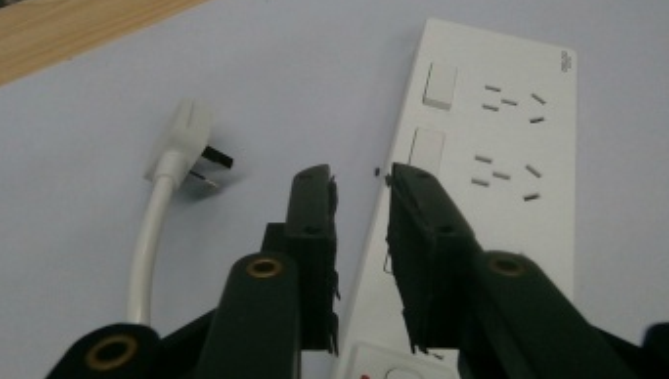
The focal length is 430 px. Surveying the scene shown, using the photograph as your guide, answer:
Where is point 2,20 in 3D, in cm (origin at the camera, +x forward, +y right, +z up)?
(28.6, -23.6, 12.0)

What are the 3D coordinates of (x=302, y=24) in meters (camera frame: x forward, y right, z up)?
(0.269, -0.021, 0.106)

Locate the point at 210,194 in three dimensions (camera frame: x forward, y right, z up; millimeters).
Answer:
(214, -63, -2)

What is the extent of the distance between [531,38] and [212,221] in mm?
228

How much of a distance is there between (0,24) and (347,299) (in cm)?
30.7

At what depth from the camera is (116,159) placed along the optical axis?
22.0 centimetres

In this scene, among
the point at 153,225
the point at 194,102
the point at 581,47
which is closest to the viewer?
the point at 153,225

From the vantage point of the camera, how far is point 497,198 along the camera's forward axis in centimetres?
19.4

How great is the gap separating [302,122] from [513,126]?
0.358ft

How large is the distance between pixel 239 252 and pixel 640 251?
0.640ft

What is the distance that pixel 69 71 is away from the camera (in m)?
0.244

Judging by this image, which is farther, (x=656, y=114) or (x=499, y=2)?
(x=499, y=2)

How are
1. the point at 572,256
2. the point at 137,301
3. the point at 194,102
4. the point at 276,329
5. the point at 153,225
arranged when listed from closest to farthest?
the point at 276,329
the point at 137,301
the point at 153,225
the point at 572,256
the point at 194,102

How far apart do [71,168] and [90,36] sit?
121 millimetres

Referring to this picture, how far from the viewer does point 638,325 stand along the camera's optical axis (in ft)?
0.648

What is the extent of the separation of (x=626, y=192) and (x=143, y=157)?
0.255 metres

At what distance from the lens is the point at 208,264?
198mm

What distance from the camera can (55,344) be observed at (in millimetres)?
179

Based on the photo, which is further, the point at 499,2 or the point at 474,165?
the point at 499,2

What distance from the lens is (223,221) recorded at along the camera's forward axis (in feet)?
0.682

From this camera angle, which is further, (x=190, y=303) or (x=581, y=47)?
(x=581, y=47)

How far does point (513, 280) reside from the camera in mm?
70

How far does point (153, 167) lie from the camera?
0.182m
